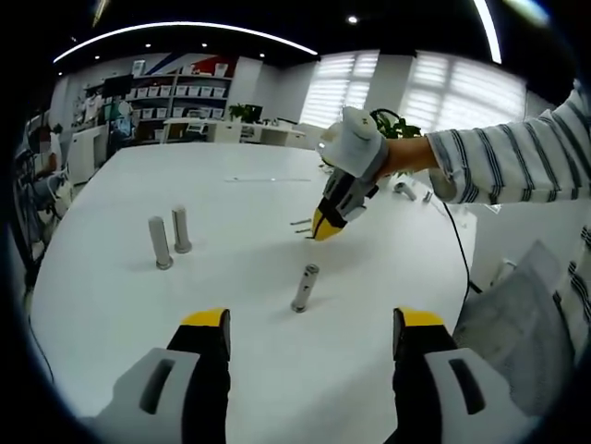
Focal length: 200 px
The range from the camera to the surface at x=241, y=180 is 19.8 inches.
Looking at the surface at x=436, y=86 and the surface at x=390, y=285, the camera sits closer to the surface at x=390, y=285.
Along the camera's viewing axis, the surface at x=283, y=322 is 7.5 inches out.
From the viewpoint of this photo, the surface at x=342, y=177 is 10.8 inches away.
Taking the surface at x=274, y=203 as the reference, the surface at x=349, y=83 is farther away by 93.2 inches.
